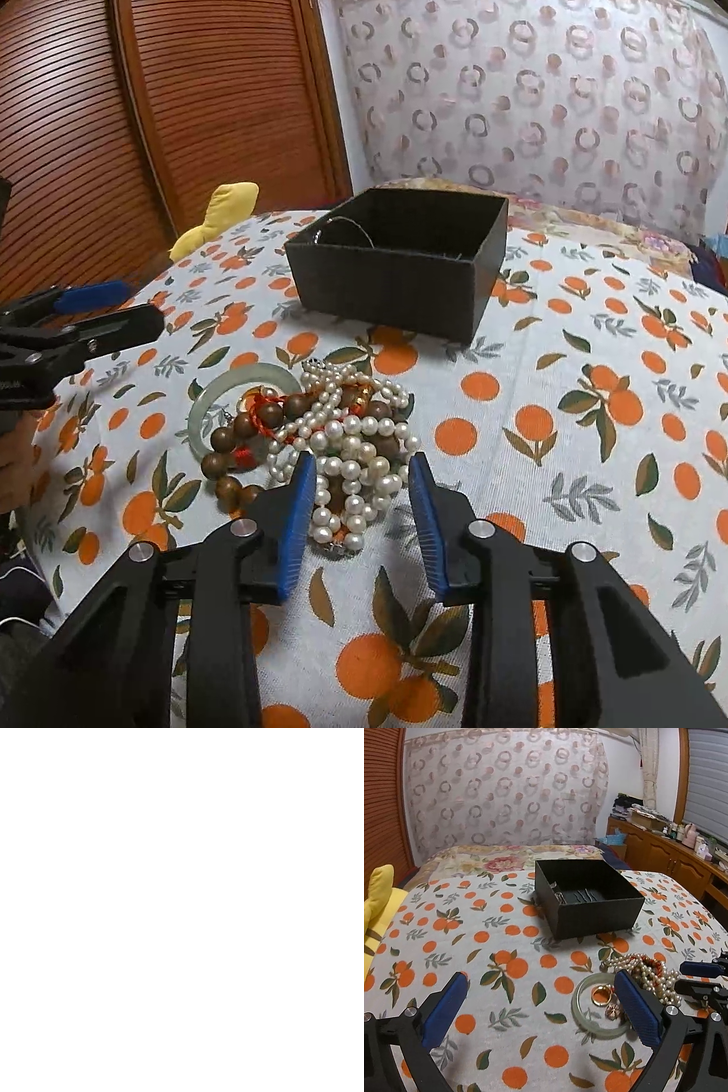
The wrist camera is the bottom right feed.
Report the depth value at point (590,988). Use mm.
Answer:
approx. 178 millimeters
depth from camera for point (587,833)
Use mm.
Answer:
approx. 2123 millimeters
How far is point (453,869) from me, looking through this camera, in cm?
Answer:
approx. 97.5 centimeters
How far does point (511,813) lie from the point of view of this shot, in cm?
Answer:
approx. 181.9 centimeters
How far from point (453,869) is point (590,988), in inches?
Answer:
approx. 41.5 inches
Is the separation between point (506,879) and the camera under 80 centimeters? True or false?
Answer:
true
